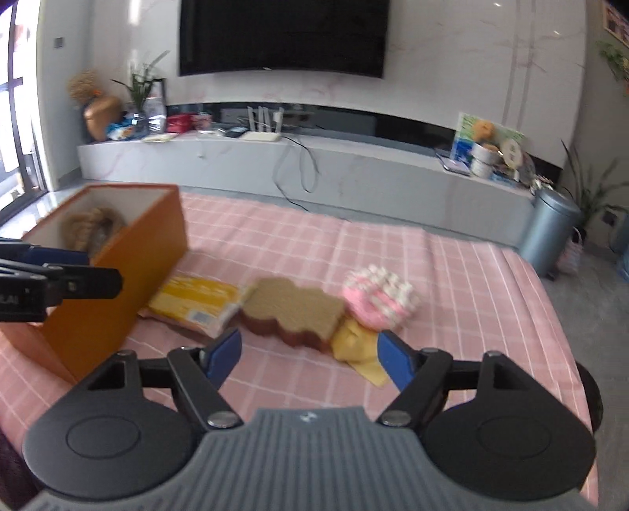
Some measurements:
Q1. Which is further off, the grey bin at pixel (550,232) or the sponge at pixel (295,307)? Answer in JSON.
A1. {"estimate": "grey bin"}

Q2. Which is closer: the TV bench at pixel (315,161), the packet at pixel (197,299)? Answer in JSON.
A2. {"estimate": "packet"}

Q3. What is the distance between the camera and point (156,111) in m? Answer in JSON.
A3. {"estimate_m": 1.63}

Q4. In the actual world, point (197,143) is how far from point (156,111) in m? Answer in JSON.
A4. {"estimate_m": 0.58}

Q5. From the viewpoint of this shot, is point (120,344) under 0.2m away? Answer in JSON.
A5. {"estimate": false}

